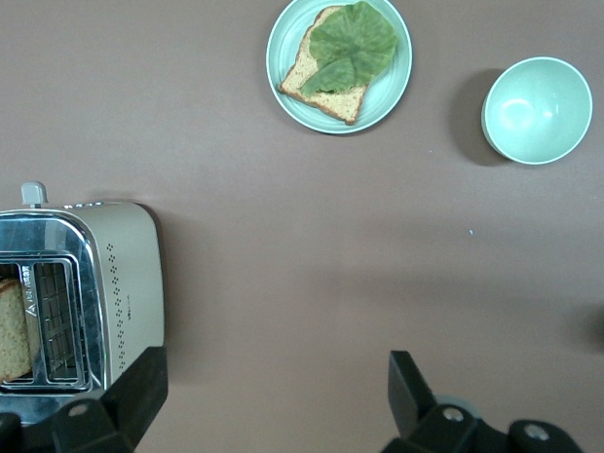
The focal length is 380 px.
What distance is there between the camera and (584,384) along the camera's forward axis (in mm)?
583

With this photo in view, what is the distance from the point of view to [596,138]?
536 mm

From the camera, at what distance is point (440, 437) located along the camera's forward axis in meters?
0.09

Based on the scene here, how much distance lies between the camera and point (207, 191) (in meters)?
0.57

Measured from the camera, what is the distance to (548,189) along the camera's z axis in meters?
0.55

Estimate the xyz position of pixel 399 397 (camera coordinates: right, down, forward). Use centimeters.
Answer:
(3.5, 6.1, 13.3)

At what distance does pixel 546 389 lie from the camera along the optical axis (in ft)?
1.93

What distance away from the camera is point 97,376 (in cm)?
42.1

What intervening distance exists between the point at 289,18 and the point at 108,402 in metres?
0.53

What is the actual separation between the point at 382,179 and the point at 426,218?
0.288 feet

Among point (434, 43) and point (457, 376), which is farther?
point (457, 376)

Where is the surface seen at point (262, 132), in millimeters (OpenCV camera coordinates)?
(-58, -139, 556)

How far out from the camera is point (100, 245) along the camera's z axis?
0.42 meters

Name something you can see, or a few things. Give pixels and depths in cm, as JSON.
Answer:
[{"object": "toaster", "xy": [94, 283], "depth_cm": 40.9}]

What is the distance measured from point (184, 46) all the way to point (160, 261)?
12.51 inches

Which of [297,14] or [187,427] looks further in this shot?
[187,427]

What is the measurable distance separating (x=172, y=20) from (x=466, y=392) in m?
0.72

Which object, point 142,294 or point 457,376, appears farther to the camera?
point 457,376
